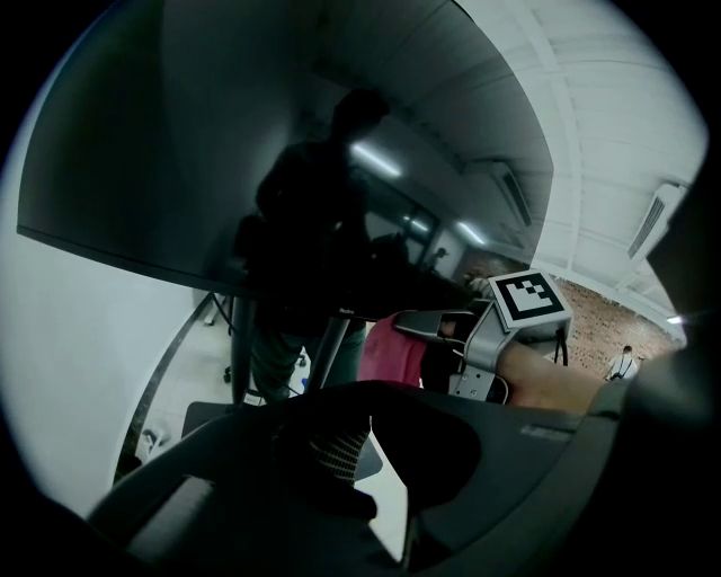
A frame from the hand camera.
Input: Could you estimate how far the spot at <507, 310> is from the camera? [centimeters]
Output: 12.8cm
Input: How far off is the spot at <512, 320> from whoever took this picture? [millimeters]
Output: 121mm
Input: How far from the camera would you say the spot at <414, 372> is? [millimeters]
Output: 184mm
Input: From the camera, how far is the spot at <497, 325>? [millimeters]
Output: 131mm
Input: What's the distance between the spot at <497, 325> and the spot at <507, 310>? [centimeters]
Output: 1.7cm
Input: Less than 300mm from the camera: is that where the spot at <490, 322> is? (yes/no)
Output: yes
